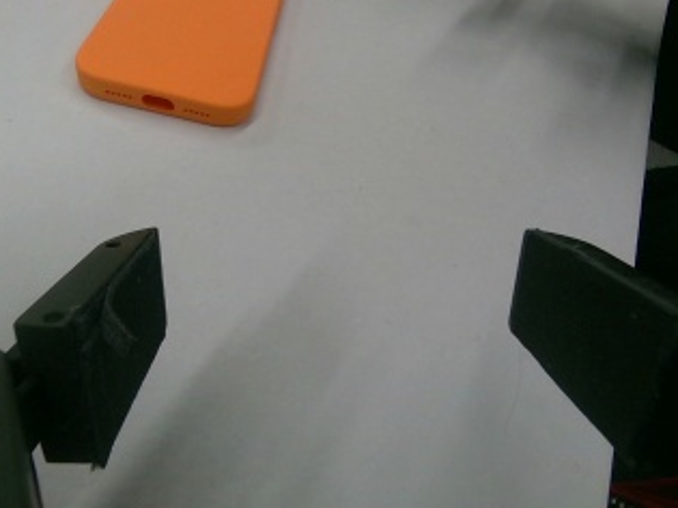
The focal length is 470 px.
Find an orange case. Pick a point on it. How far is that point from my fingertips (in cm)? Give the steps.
Where the fingertips would meet: pixel (332, 276), depth ≈ 11.2 cm
Orange case: pixel (175, 50), depth ≈ 20.2 cm
Forward = object depth − fingertip depth = 20.2 − 11.2 = 9.0 cm
Right of the fingertips ≈ -6.0 cm
Down from the fingertips ≈ -9.3 cm
Total distance = √(forward² + right² + down²) = √(9.0² + (-6.0)² + (-9.3)²) = 14.3 cm
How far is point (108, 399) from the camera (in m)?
0.072
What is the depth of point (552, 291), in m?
0.090
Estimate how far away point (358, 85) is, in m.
0.235
